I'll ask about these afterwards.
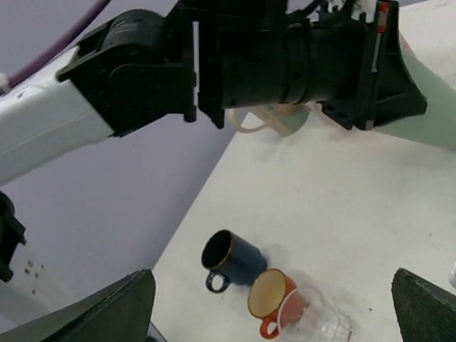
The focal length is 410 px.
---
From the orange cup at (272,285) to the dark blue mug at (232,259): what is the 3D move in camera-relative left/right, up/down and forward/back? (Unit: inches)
left by 2.1 inches, up by 1.0 inches, forward by 2.1 inches

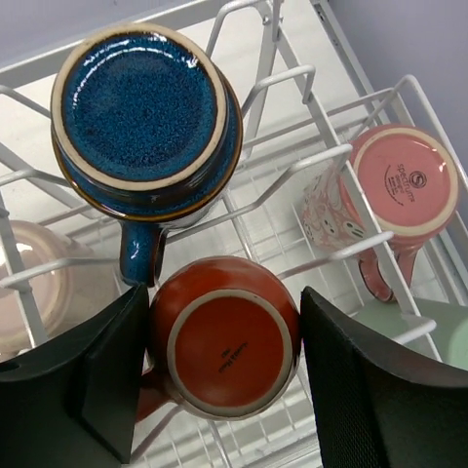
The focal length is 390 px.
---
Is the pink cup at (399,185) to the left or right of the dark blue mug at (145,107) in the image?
right

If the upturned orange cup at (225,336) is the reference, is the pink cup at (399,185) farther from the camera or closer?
farther

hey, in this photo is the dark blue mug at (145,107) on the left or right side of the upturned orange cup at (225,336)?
left

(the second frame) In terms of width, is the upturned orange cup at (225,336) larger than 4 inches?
no

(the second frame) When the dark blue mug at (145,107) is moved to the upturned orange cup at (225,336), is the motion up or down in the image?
down

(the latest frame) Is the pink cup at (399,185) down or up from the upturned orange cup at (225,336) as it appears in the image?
up

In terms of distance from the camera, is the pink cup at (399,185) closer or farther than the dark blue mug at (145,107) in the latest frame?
farther

